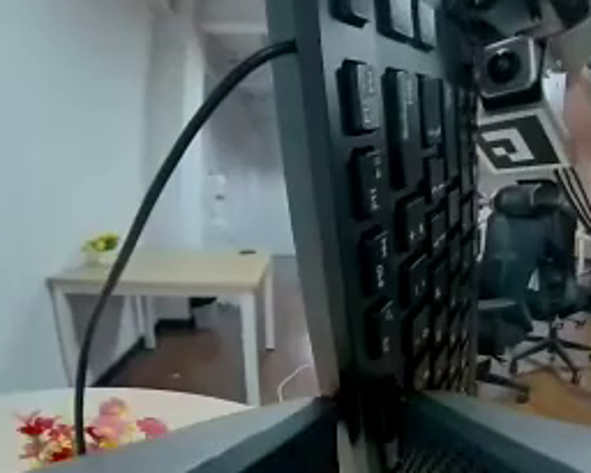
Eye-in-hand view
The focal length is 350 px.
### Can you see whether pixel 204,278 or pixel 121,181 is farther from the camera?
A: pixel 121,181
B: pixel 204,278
A

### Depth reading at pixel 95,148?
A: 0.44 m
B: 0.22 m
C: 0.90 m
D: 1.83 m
D

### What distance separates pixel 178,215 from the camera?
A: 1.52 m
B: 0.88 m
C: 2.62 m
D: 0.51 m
C

